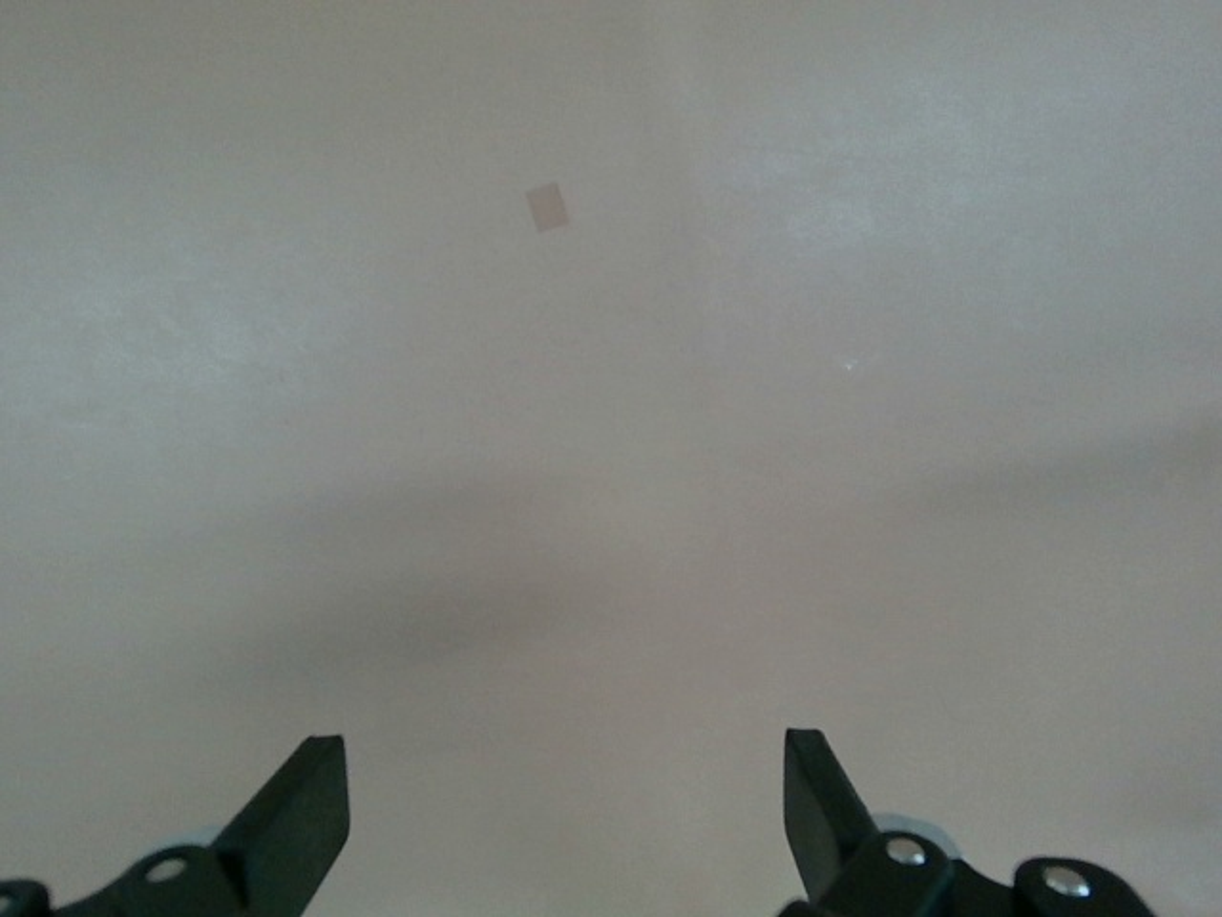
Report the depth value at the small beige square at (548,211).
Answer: ~0.524 meters.
